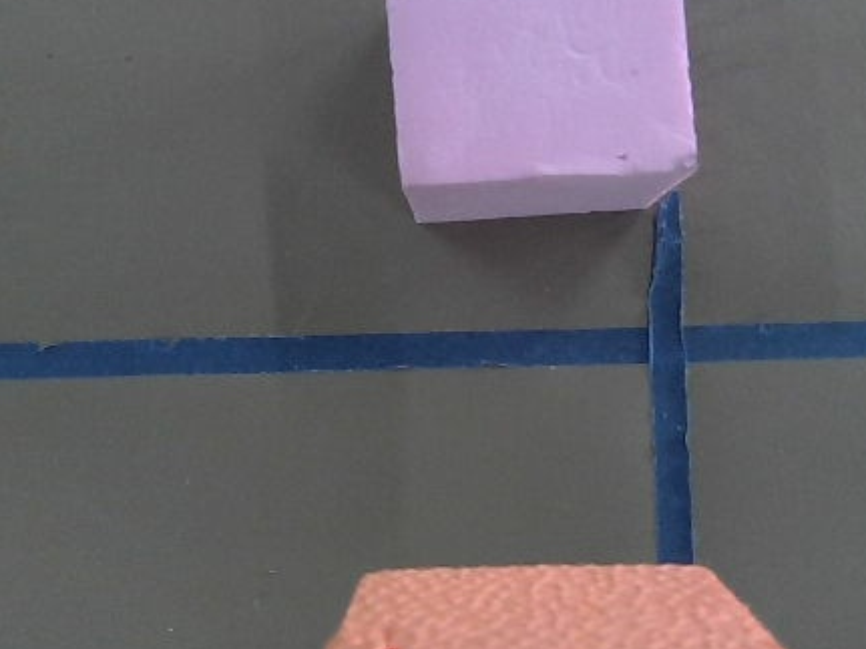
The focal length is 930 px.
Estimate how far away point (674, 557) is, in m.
0.25
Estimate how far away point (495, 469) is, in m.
0.25
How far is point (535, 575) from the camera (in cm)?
12.4
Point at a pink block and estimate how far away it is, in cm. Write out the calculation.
Location: (539, 47)
Opposite edges: (393, 66), (686, 44)
Apparent size = √((686 - 393)² + (66 - 44)²) = 294 px
True size ≈ 6.2 cm
Depth = focal length × true size / apparent size = 930 × 6.2 / 294 = 19.6 cm
